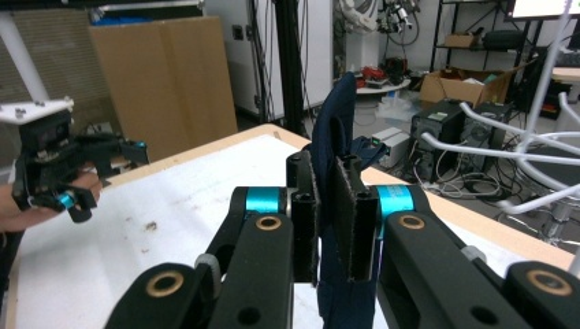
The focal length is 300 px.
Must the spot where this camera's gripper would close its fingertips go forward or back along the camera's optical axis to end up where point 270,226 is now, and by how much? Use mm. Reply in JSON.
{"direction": "back", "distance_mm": 44}

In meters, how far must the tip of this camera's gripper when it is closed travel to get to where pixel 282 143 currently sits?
0.600

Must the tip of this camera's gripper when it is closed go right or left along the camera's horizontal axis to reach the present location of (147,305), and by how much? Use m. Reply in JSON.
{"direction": "left", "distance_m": 0.032}

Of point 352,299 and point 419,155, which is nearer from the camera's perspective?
point 352,299

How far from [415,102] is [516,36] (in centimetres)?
88.0

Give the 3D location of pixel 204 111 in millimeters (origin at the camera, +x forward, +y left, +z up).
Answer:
(2081, 601, 363)

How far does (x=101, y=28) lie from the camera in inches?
62.53

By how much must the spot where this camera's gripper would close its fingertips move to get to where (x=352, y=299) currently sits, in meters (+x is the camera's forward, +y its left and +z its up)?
(0.001, -0.015, -0.045)

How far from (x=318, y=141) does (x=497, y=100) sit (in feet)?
9.330

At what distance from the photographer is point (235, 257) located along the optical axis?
0.058 meters

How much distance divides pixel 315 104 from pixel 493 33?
1576mm

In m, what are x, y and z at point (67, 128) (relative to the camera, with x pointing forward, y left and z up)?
(0.358, 0.270, 0.043)

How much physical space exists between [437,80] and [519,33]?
0.691 m

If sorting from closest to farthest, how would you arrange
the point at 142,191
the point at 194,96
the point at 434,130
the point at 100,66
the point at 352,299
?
the point at 352,299, the point at 142,191, the point at 434,130, the point at 100,66, the point at 194,96

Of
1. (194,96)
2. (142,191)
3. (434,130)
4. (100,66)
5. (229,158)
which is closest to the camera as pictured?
(142,191)

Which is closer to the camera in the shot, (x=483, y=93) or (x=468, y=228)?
(x=468, y=228)

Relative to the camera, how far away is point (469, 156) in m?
1.646

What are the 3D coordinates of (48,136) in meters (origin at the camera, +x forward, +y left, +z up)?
(0.336, 0.276, 0.031)

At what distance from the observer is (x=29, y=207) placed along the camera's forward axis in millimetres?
300

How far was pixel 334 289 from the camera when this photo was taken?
0.373ft

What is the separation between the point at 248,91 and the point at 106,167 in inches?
83.76

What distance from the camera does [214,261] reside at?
63 mm

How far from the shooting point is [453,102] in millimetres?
1720

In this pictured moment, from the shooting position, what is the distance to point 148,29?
1707mm

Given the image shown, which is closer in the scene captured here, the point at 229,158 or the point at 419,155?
the point at 229,158

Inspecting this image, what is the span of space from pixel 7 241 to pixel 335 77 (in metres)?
2.927

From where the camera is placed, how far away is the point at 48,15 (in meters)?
2.043
